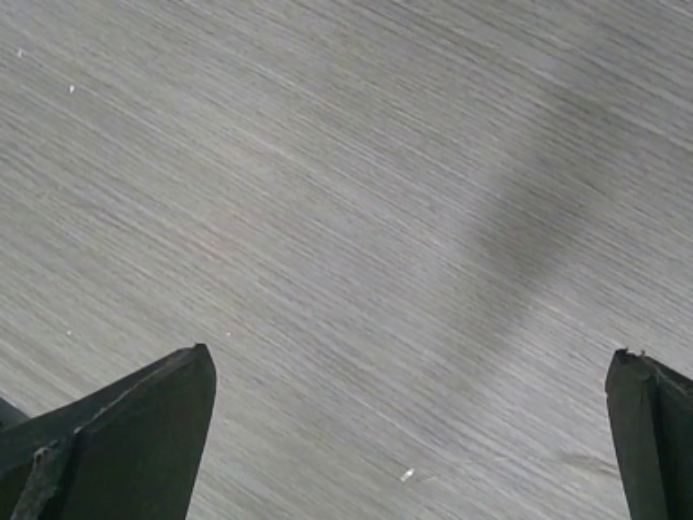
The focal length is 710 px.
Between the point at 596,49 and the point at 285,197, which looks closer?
the point at 596,49

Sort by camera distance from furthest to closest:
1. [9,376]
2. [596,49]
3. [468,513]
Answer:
[9,376]
[468,513]
[596,49]

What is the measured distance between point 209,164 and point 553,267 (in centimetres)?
16.8

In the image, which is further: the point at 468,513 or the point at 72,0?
the point at 72,0

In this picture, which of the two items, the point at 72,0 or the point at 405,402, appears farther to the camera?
the point at 72,0

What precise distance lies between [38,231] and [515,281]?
24.8 centimetres

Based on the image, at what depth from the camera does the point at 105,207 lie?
36.9cm

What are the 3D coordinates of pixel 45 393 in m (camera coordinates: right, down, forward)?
(-0.161, 0.072, 0.396)

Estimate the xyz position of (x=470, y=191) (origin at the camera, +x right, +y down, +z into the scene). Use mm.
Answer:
(55, -30, 305)

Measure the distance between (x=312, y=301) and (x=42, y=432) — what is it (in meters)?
0.24

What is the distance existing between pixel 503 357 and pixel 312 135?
132 millimetres

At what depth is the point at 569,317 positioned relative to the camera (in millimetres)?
296

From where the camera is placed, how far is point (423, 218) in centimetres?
31.4

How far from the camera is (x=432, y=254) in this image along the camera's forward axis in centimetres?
31.4

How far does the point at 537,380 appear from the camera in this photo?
30.4cm

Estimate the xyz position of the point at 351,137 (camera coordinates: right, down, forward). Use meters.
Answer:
(0.003, -0.055, 0.321)

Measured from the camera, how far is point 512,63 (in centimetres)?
29.4

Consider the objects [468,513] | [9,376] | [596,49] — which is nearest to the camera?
[596,49]

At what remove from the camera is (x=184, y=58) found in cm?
34.5

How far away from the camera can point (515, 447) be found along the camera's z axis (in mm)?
310

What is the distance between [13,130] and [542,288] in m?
0.28

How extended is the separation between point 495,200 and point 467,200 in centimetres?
1.3

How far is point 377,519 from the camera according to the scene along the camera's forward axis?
338 millimetres
